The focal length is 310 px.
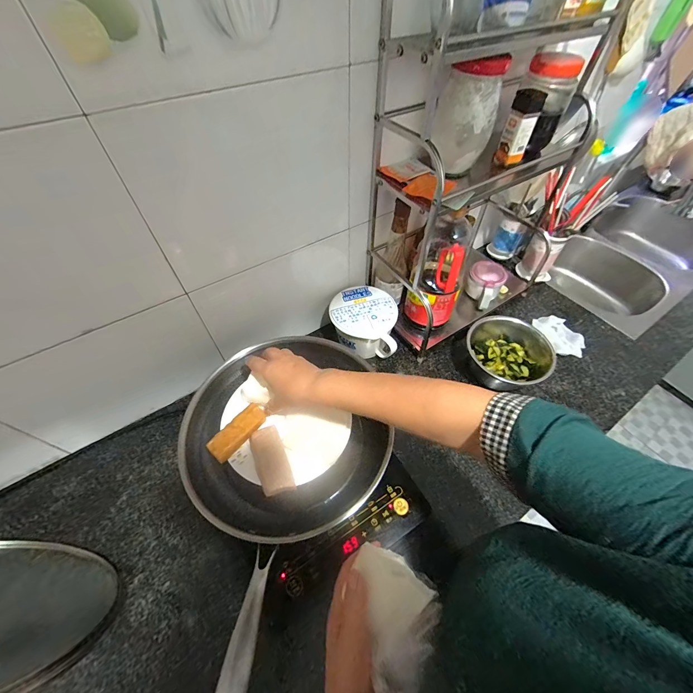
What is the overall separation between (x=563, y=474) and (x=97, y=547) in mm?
683

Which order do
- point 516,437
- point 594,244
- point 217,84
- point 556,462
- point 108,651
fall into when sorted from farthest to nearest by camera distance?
point 594,244
point 108,651
point 217,84
point 516,437
point 556,462

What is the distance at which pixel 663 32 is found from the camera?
0.75 metres

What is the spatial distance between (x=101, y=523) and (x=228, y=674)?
38.2 centimetres

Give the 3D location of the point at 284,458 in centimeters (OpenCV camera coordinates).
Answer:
(-9.0, 16.5, 45.6)

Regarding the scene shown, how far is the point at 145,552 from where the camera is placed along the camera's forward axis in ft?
1.68

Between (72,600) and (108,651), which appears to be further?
(72,600)

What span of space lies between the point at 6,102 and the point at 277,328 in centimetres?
55.5

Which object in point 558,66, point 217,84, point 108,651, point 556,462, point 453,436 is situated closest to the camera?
point 556,462

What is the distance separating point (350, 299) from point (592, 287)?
92.9cm

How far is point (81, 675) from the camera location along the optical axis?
1.408 ft

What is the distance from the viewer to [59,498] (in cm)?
56.5

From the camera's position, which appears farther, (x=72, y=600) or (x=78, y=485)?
(x=78, y=485)

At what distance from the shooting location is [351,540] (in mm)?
475

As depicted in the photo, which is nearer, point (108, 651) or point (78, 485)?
point (108, 651)

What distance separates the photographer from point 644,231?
1.25 metres

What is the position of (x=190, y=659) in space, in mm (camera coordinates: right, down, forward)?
(-222, 446, 443)

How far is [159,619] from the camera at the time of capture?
0.47 m

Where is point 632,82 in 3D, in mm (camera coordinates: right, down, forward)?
(853, -788, 927)

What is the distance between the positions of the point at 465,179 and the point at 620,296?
86.4 cm

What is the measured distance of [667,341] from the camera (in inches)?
31.51

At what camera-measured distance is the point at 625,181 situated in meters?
1.21

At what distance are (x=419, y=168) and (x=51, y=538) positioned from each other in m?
0.91
